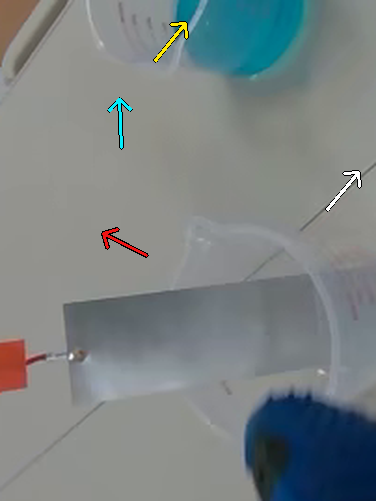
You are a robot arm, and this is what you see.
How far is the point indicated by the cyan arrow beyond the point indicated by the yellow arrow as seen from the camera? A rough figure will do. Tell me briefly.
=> Around 8 cm, I think.
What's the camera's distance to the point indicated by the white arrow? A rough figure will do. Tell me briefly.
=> Its depth is about 37 cm.
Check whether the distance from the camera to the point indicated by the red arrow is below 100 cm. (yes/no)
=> yes
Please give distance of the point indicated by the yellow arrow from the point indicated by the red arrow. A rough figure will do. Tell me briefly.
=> ~16 cm
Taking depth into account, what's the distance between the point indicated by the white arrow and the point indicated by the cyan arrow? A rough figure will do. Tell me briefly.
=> About 20 cm.
